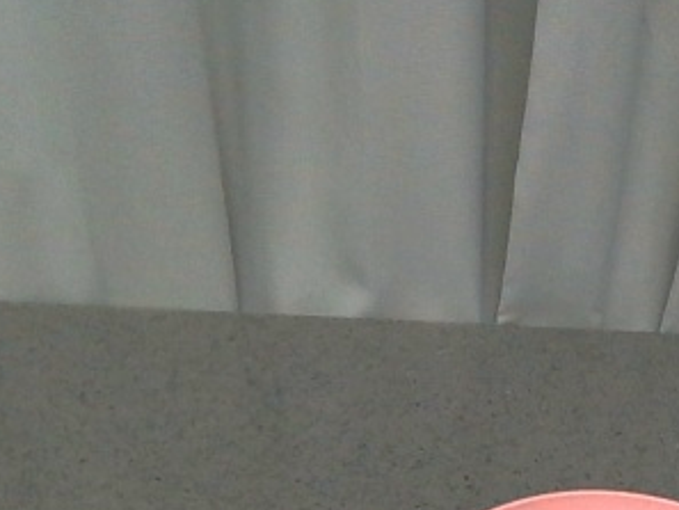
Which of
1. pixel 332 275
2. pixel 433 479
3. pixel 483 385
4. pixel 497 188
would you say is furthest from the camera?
pixel 332 275

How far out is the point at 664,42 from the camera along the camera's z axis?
1.979 feet

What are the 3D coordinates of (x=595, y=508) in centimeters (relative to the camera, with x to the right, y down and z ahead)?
(13.6, 13.4, 46.3)

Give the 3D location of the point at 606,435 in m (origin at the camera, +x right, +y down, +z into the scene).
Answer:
(0.172, 0.115, 0.563)

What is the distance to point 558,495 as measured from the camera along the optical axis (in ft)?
1.523

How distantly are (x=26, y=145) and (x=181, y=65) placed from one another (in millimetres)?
134

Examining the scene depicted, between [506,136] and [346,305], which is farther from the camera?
[346,305]

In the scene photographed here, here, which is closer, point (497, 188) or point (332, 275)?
point (497, 188)

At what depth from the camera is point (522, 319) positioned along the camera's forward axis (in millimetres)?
696

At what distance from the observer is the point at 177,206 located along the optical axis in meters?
0.698

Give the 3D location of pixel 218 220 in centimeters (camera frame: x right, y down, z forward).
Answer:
(-8.7, -2.3, 70.0)

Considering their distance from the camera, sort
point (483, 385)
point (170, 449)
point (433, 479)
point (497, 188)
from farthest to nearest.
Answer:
point (497, 188), point (483, 385), point (170, 449), point (433, 479)

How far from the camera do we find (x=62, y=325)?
0.718 m

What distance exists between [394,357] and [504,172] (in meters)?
0.155

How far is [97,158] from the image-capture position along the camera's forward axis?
0.689 m

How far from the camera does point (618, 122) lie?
0.618 m

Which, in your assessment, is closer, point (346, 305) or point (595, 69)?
point (595, 69)

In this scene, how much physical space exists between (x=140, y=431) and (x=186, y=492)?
0.074 m

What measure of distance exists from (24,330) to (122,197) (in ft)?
0.407

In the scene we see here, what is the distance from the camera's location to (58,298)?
2.473 feet

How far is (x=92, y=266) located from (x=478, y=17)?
0.346 metres

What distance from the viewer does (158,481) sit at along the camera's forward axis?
21.43 inches

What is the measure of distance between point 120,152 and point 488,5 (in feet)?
0.900
